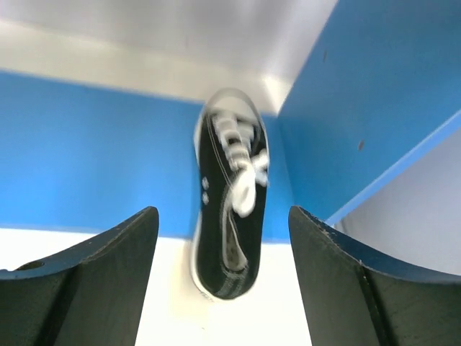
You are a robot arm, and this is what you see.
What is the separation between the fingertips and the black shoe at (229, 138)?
~14.1 cm
